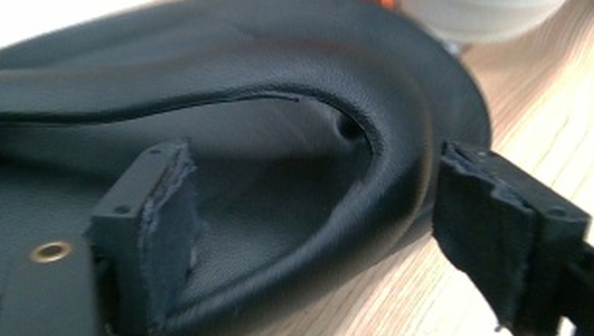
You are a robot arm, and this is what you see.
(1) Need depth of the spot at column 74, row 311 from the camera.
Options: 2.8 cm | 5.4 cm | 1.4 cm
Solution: 5.4 cm
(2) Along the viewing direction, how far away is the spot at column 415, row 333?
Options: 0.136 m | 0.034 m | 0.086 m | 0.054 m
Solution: 0.136 m
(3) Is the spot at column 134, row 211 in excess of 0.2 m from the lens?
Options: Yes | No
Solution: No
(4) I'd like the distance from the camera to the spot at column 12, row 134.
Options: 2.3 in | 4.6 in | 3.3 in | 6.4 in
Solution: 4.6 in
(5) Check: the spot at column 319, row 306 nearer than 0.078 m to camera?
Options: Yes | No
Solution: No
